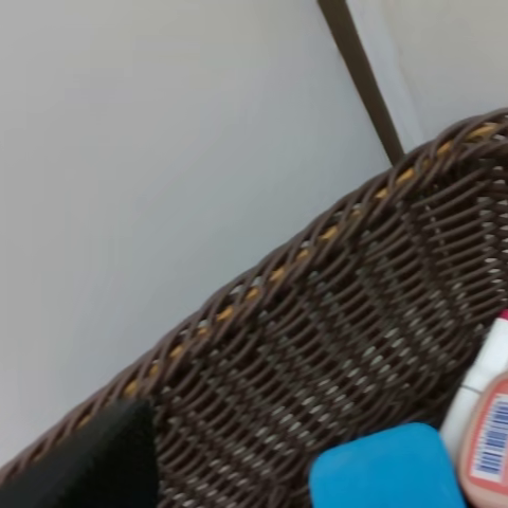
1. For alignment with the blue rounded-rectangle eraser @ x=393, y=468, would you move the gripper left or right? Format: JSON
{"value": "right"}
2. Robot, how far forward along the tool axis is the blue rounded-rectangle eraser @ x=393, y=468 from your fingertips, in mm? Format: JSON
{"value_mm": 77}
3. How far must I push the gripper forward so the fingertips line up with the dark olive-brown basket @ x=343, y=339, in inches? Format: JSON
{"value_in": 5}
